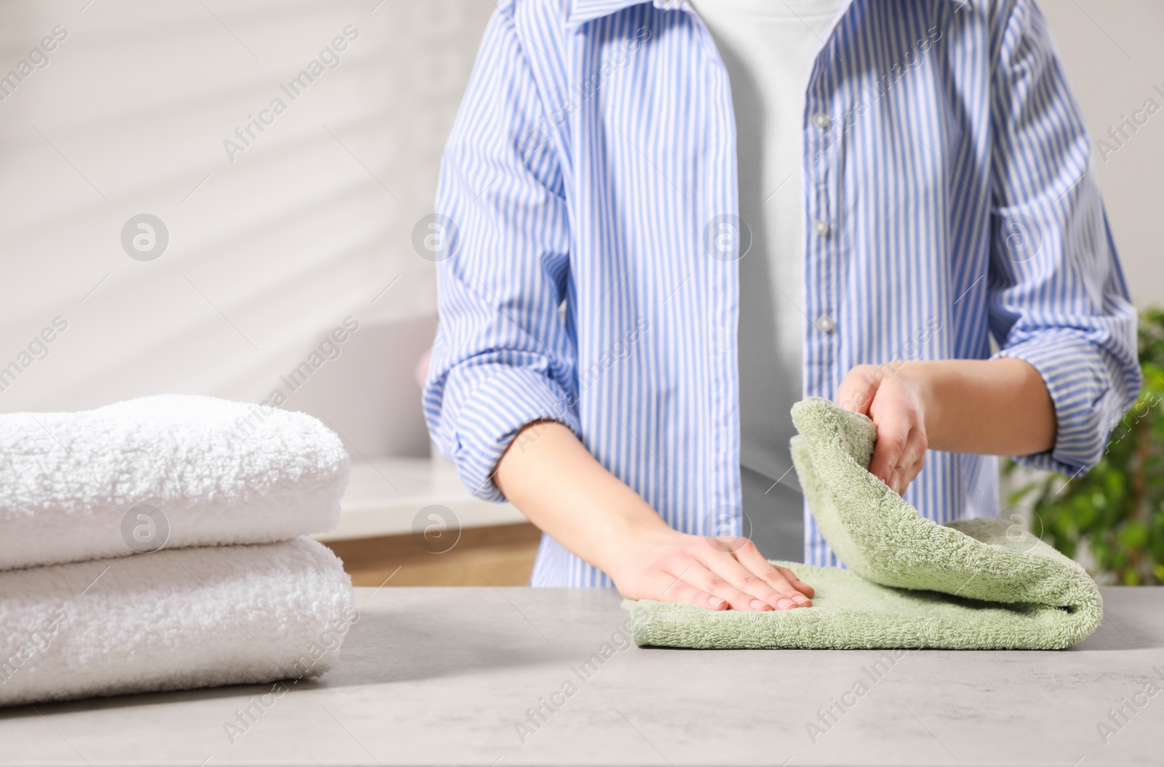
How much distance separates the camera from the green terry towel at pixel x=895, y=572? Answer in feet. Number only.
=> 3.1
If you stretched a string from the green terry towel at pixel x=895, y=572 straight to the shirt cuff at pixel x=1071, y=399, how long would it be? Answer in feet. Number only.
=> 1.1
Compute the depth of the shirt cuff at pixel x=1071, y=399 in camera coordinates. Answer in feet. Number only.
=> 3.9
The point at x=637, y=110 — depth? Answer in feet. Number only.
=> 4.1
How far does the point at x=925, y=148 lie from the point of view of this shot? Answer in feet. Number only.
=> 4.1
The point at x=590, y=179 is how far from the camera? Answer in feet. Number only.
=> 4.1
